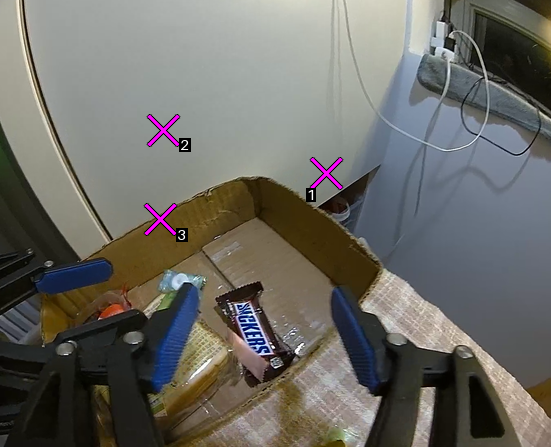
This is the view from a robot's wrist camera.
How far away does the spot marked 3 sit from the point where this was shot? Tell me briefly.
217mm from the camera.

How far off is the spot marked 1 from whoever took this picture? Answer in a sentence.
The spot marked 1 sits about 465mm away.

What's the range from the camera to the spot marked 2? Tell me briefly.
212mm.

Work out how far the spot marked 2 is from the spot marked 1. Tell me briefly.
~325mm

